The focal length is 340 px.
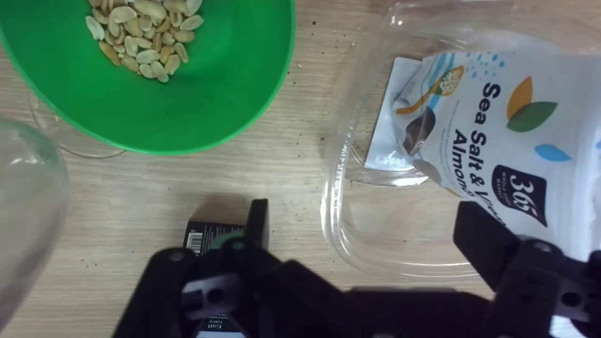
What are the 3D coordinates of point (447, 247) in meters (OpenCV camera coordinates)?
(0.162, 0.085, 0.382)

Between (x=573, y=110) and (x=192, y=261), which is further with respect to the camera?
(x=573, y=110)

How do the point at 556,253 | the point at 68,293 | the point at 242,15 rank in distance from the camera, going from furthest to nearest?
the point at 68,293 → the point at 242,15 → the point at 556,253

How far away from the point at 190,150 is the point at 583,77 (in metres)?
0.203

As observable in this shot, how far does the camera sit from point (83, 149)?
0.893ft

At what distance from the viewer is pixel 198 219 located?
320 mm

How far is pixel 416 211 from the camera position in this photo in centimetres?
35.5

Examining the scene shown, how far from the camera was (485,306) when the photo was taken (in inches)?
3.51

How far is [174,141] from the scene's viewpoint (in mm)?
219

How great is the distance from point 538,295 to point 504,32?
0.854ft

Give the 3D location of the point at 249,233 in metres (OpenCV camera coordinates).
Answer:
(-0.019, 0.023, 0.126)

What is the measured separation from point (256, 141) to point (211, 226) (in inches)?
3.51

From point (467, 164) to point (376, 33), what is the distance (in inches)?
4.92

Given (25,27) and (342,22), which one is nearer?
(25,27)

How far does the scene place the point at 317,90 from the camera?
0.284m

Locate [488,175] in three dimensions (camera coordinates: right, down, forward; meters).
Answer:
(0.107, 0.003, 0.197)

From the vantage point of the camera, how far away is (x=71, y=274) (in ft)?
1.062

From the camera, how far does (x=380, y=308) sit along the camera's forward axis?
0.280 ft

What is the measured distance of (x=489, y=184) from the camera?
0.198 metres

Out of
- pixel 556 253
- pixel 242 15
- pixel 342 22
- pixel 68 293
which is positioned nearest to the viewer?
pixel 556 253

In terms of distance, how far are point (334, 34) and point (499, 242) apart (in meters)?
0.197

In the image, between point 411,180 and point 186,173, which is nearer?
point 186,173

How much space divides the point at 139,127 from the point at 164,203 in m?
0.104
